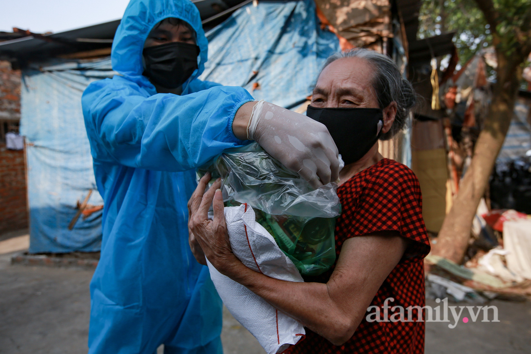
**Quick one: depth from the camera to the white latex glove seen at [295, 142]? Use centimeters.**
58.6 centimeters.

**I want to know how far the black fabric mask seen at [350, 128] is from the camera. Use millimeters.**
822 millimeters.

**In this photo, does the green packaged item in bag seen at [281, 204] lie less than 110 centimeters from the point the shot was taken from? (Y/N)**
Y.

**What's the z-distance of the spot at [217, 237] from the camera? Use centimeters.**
64.3 centimeters.

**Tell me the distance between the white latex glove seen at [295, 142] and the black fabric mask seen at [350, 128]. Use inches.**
10.9 inches.

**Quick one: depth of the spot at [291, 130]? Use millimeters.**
589 millimeters.

